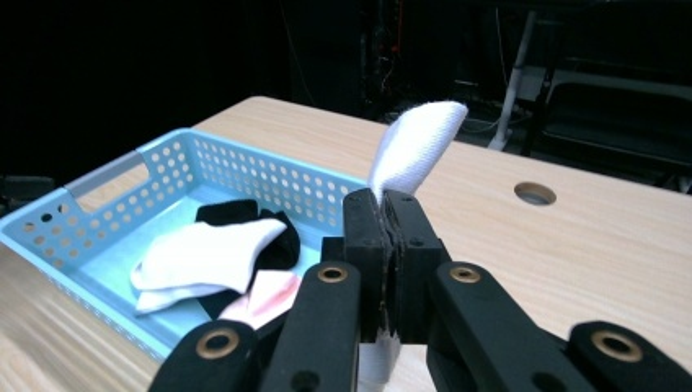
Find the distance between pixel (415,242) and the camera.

approx. 8cm

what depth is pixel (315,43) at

approx. 150cm

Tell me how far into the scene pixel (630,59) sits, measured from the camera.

approx. 100cm

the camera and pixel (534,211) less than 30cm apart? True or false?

false

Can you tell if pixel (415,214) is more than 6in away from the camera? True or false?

false

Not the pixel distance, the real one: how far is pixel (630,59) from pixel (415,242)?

approx. 129cm

